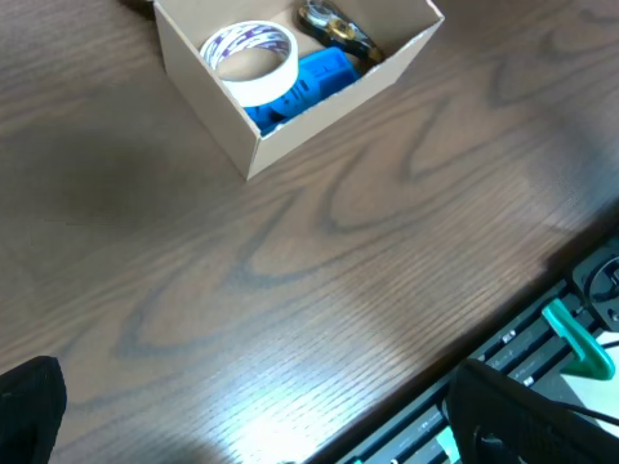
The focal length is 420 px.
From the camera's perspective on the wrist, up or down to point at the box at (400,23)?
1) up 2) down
1) up
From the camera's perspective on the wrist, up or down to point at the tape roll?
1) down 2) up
2) up
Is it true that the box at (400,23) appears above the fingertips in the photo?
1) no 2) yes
2) yes
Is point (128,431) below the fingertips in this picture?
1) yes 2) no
1) yes
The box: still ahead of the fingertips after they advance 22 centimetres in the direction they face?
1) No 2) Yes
2) Yes
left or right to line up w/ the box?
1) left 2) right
2) right
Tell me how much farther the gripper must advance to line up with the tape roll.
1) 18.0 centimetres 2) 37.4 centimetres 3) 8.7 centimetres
2) 37.4 centimetres
